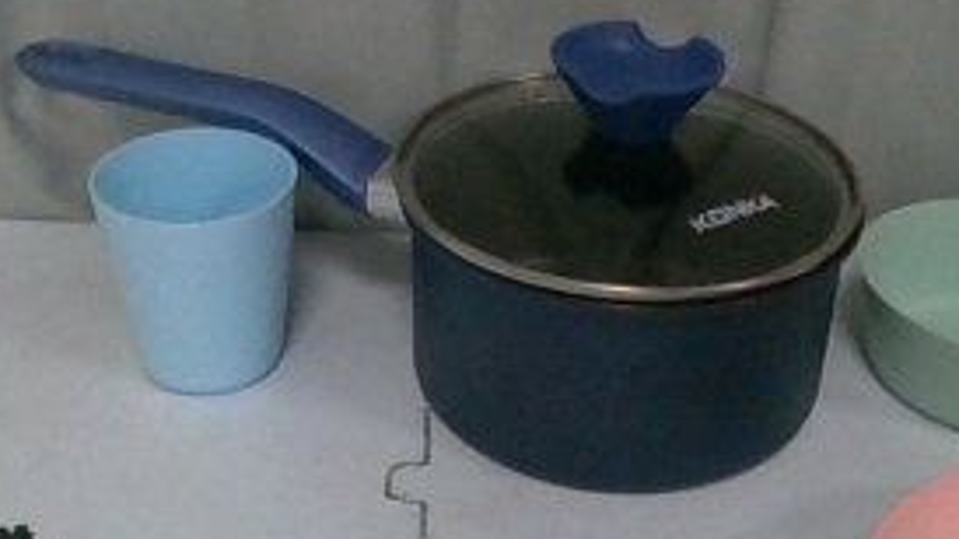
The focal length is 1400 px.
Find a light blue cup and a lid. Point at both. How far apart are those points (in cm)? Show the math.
Light blue cup: at (187, 306), depth ≈ 51.5 cm
Lid: at (729, 208), depth ≈ 47.7 cm
Offset across the image ≈ 19.5 cm
Depth offset = 51.5 - 47.7 = 3.8 cm
Total distance = √(offset across the image² + depth offset²) = √(19.5² + 3.8²) = 19.9 cm
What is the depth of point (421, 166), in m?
0.516
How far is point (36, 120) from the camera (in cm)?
61.4
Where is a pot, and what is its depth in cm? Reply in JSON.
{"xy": [582, 183], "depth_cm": 50.0}
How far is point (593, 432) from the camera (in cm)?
48.2
